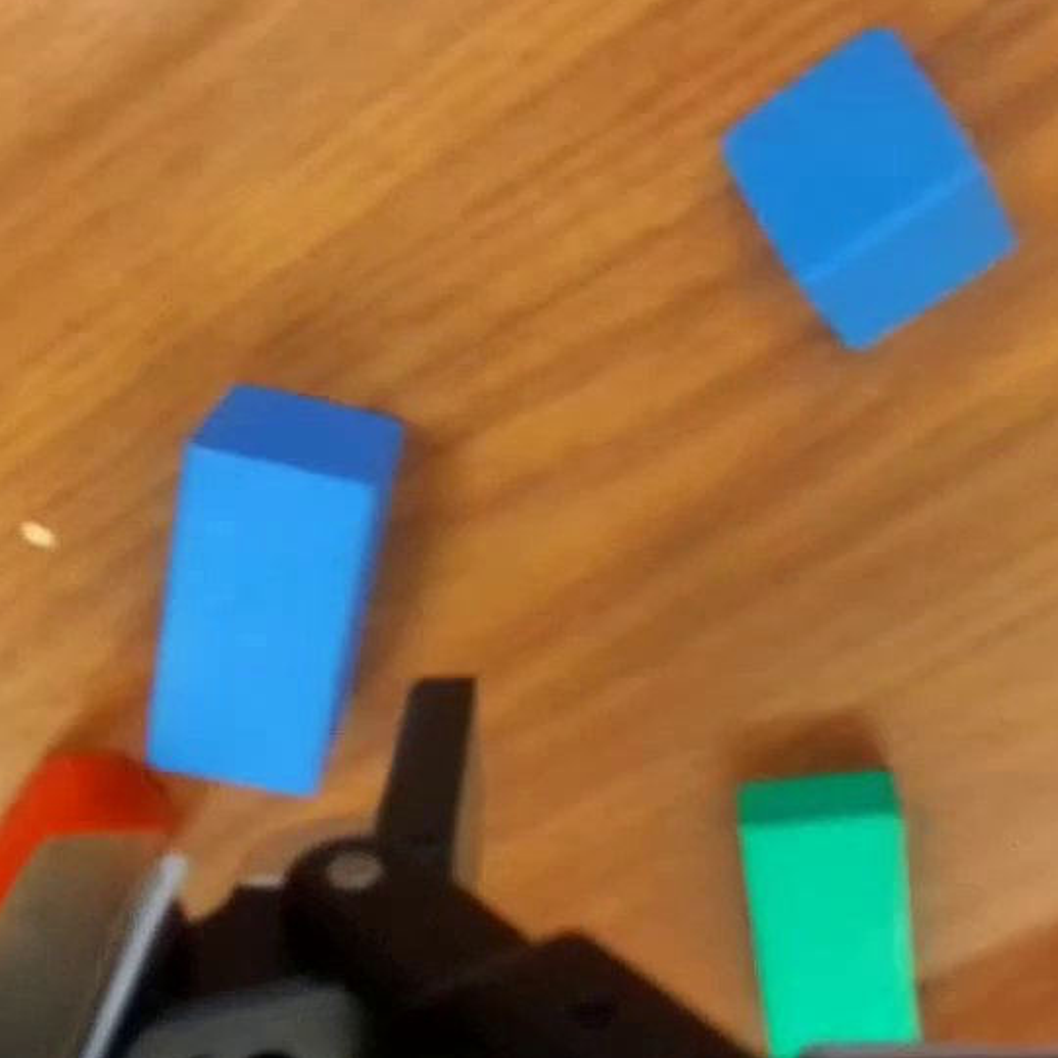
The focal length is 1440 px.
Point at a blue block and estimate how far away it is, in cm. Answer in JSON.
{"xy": [263, 596], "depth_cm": 22.1}
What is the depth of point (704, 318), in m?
0.232
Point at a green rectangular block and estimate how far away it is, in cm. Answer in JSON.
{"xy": [829, 921], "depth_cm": 26.6}
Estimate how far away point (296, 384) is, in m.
0.239
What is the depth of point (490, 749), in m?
0.272
